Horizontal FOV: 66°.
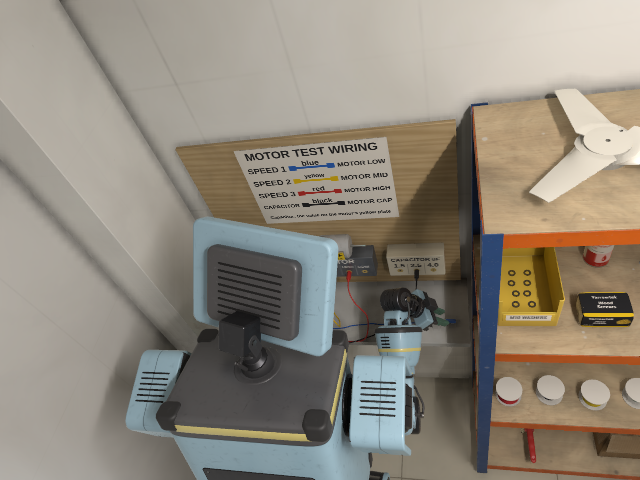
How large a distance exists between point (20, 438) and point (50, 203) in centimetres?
53.6

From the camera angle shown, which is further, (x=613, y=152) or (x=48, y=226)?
(x=48, y=226)

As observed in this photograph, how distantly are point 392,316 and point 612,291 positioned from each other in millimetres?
568

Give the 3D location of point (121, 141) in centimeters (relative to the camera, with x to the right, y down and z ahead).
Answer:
(-51.7, -25.6, 129.3)

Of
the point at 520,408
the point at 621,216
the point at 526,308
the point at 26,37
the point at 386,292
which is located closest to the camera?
the point at 621,216

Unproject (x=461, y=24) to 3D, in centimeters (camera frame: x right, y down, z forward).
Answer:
(29.1, -44.4, 102.3)

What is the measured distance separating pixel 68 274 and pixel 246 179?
1.745ft

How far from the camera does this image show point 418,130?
122.6cm

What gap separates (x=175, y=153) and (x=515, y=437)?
1670mm

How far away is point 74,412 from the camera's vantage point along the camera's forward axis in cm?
126.6

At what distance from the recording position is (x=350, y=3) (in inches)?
40.21

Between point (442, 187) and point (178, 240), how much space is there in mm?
808

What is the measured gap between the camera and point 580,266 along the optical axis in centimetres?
134.9

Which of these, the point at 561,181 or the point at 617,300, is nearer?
the point at 561,181

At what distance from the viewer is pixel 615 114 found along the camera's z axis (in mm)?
1034

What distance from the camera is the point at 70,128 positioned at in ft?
3.680

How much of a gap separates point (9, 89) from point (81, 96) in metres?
0.200

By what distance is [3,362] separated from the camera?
1075 mm

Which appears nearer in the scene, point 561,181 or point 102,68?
point 561,181

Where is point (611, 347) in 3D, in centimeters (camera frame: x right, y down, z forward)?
(69.9, 25.8, 119.1)

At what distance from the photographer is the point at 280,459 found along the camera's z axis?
3.106 ft

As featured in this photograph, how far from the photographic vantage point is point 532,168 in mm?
991

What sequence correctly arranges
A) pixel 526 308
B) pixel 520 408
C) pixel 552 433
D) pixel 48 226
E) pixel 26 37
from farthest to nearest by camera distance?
pixel 552 433, pixel 520 408, pixel 526 308, pixel 48 226, pixel 26 37
